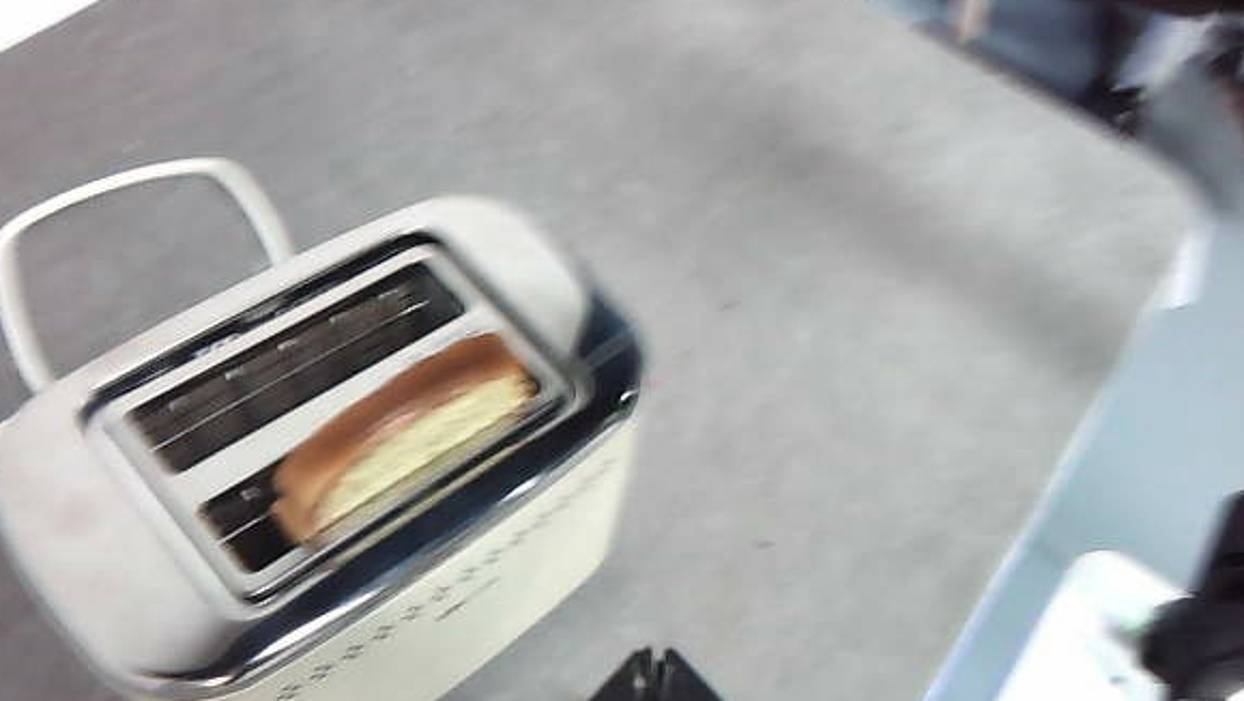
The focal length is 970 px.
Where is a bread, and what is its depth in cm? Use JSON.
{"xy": [402, 428], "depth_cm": 38.1}
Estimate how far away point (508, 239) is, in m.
0.460
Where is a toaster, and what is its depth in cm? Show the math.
Position in the image: (381, 654)
Edge pixels: (81, 654), (597, 293)
Apparent size = sqrt((597 - 81)^2 + (654 - 293)^2) = 630 px
True size ≈ 25.2 cm
Depth = focal length * true size / apparent size = 970 * 25.2 / 630 = 38.8 cm
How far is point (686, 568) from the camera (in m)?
0.583
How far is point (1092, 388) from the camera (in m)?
0.697
